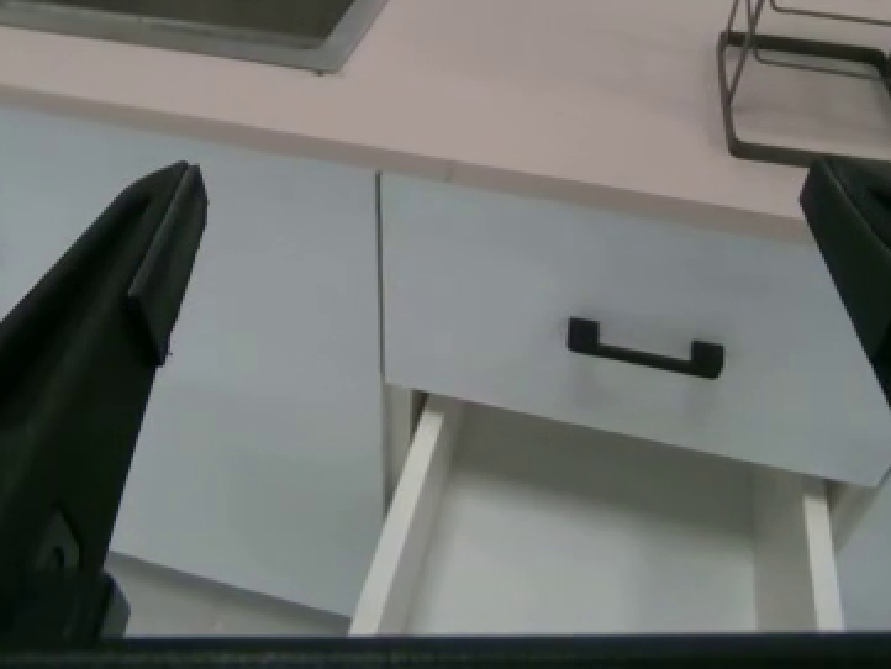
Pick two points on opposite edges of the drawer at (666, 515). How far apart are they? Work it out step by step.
Physical span ≈ 33.0 cm
Endpoints: (388, 515), (828, 515)
Span in pixels = 828 - 388 = 440 px
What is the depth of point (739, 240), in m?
0.477
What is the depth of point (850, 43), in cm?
61.7
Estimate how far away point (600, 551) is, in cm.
72.5
